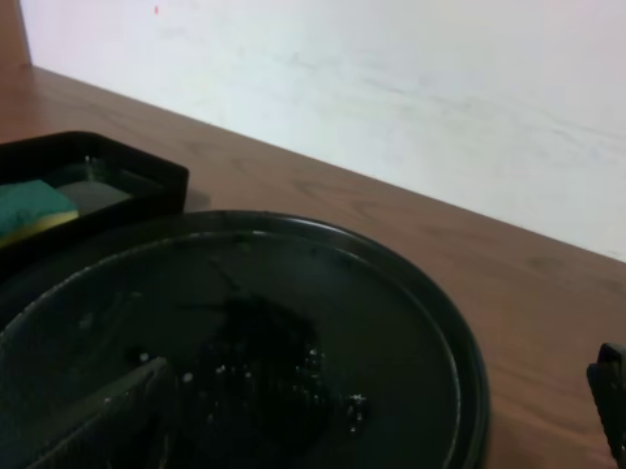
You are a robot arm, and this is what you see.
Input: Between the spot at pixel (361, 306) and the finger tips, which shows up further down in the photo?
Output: the finger tips
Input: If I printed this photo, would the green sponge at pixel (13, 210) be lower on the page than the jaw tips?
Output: no
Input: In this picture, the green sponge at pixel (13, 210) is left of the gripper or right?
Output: left
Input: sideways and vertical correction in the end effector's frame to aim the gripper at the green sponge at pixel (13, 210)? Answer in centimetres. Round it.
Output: left: 31 cm / down: 6 cm
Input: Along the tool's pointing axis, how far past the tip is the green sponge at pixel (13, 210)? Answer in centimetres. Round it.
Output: 27 cm
